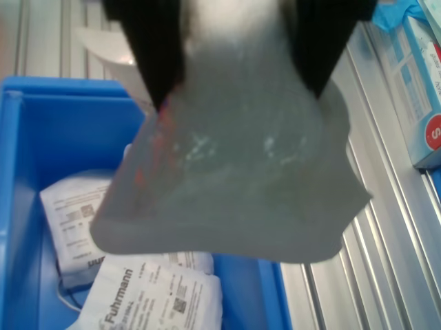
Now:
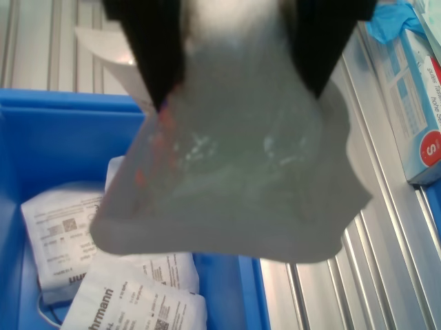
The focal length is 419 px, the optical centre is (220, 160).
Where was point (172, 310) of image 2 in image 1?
[189, 289]
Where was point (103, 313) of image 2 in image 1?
[124, 291]
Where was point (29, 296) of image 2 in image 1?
[50, 281]
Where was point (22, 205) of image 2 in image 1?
[41, 192]
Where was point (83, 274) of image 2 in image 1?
[102, 258]
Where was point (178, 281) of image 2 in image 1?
[193, 263]
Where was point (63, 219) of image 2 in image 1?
[81, 205]
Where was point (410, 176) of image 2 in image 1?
[416, 160]
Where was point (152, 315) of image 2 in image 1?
[170, 293]
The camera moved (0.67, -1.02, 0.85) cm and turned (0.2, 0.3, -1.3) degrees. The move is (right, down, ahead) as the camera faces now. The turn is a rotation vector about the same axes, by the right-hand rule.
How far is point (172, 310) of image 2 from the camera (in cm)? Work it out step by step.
In image 1: (189, 289)
Lens distortion: small
Corrected for the turn = (189, 289) rotated by (-0.2, -0.3, 1.3) degrees = (184, 290)
Shift in y = 290 - 310 = -20 px
Pixels from centre = 290 - 160 = 130 px
Depth = (focal length * move down - pixels from centre * move ahead) / shift = (419 * (-1.02) - 130 * 0.85) / (-20) = (-427.38 - 110.5) / (-20) = -537.88 / (-20) = 26.9 cm
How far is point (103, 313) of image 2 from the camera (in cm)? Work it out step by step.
In image 1: (124, 291)
Lens distortion: small
Corrected for the turn = (124, 291) rotated by (-0.2, -0.3, 1.3) degrees = (119, 291)
Shift in y = 291 - 313 = -22 px
Pixels from centre = 291 - 160 = 131 px
Depth = (focal length * move down - pixels from centre * move ahead) / shift = (419 * (-1.02) - 131 * 0.85) / (-22) = (-427.38 - 111.35) / (-22) = -538.73 / (-22) = 24.5 cm
